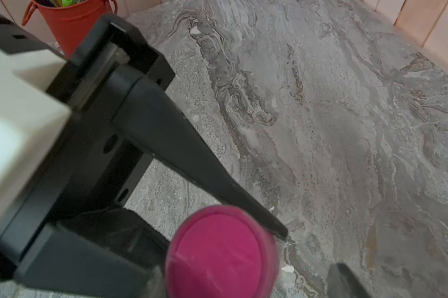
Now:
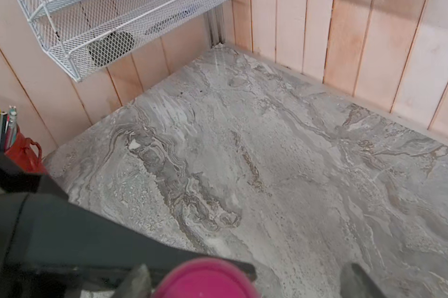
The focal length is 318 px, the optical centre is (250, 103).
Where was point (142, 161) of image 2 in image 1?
[199, 47]
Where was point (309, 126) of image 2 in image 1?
[365, 61]
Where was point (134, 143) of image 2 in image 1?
[195, 29]
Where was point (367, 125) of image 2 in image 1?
[426, 77]
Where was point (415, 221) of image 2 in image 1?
[442, 176]
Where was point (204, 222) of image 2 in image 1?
[242, 113]
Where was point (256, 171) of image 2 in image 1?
[301, 85]
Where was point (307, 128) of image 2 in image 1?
[363, 62]
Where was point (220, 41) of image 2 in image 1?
out of view
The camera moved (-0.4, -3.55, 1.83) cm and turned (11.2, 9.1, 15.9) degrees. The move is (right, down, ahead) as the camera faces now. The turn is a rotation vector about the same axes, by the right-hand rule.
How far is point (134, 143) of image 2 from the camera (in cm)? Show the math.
Same point in image 1: (195, 29)
Lens distortion: small, but non-square pixels can throw off triangulation
Depth: about 54.3 cm
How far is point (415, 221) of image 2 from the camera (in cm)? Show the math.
Same point in image 1: (442, 176)
Lens distortion: small, but non-square pixels can throw off triangulation
Depth: about 39.9 cm
